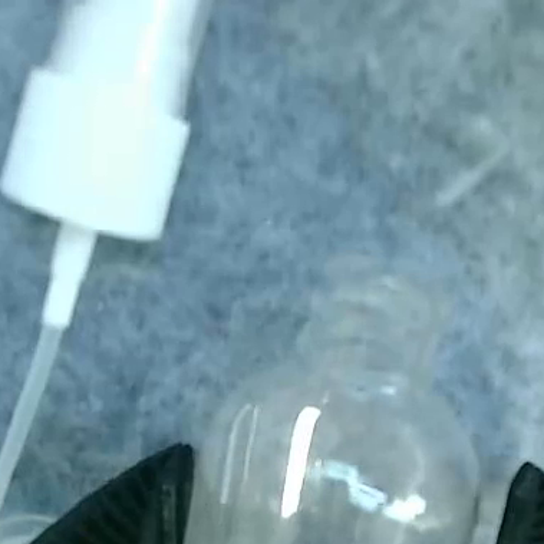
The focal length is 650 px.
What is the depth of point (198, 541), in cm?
11.4
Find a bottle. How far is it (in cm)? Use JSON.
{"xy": [332, 523], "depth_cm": 11.0}
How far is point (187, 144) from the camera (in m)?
0.099
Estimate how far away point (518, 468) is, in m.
0.118
